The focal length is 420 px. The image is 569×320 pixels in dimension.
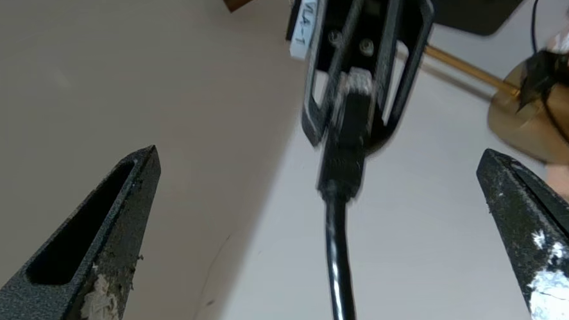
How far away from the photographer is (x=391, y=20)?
13.8cm

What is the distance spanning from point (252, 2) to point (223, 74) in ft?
0.427

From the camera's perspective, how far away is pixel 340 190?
120mm

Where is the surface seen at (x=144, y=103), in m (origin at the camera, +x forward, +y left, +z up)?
(0.454, 0.152, 0.061)

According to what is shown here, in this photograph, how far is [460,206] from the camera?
1.782ft

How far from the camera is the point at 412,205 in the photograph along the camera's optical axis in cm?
51.7

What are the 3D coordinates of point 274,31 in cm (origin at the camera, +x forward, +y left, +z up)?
(55.8, 1.5, 16.8)

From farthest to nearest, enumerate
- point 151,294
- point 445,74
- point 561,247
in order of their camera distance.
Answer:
point 445,74 → point 151,294 → point 561,247

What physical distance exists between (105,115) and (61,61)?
0.076 metres

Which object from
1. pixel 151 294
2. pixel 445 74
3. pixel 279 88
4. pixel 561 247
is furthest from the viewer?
pixel 445 74

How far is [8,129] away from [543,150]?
652 mm

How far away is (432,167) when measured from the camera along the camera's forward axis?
555 mm

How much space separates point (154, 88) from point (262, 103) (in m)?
0.123

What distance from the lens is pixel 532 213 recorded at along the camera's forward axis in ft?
0.304

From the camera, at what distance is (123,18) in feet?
1.606

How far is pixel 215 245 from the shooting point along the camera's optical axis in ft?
1.355

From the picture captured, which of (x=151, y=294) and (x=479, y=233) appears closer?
(x=151, y=294)

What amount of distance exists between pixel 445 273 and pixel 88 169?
41.1cm

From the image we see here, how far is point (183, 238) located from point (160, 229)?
0.024 m

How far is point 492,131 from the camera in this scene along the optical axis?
61.9cm

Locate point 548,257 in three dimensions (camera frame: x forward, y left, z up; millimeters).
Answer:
(86, -55, -20)

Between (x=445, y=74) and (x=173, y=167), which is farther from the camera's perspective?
(x=445, y=74)

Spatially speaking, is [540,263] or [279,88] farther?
[279,88]
